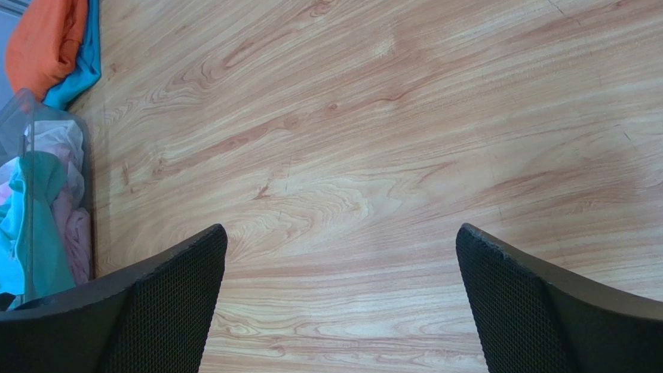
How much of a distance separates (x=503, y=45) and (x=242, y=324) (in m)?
0.333

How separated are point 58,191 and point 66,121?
12.9 centimetres

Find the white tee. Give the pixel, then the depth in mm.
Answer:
[53,136], 610 mm

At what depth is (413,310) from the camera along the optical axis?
27.6cm

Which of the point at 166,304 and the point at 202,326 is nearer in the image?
the point at 166,304

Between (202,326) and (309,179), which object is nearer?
(202,326)

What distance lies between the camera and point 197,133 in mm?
454

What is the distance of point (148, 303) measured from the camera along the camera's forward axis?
0.301 feet

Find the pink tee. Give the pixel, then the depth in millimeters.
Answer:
(76,235), 568 millimeters

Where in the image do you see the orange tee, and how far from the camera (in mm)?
(48, 29), 626 mm

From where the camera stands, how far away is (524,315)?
0.092 meters

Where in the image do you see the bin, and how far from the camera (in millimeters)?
(21, 114), 624 millimeters

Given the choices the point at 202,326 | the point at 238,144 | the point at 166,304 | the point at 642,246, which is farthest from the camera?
the point at 238,144

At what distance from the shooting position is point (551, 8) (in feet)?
0.771

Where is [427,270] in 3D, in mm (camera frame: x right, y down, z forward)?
(69, 60, 271)

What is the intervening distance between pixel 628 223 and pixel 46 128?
733 mm

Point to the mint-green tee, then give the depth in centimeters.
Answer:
(35,230), 51.1 centimeters

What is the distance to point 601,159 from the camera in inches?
8.38

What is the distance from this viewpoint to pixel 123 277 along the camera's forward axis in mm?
94

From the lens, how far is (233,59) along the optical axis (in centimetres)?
42.4

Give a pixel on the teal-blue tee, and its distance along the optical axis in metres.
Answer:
[85,51], 0.642 metres

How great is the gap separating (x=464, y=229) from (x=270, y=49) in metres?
0.312

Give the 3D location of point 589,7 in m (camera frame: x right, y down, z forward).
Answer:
(0.154, -0.107, 0.222)
